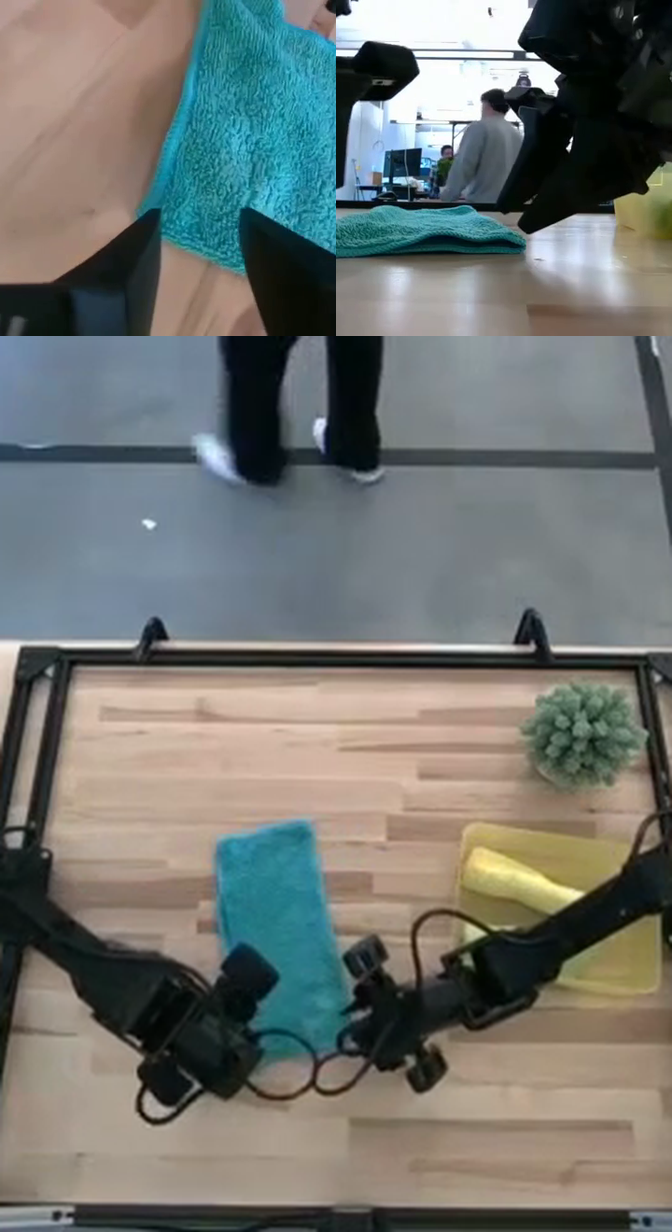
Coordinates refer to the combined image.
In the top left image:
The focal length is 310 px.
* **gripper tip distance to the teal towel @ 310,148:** 8.5 centimetres
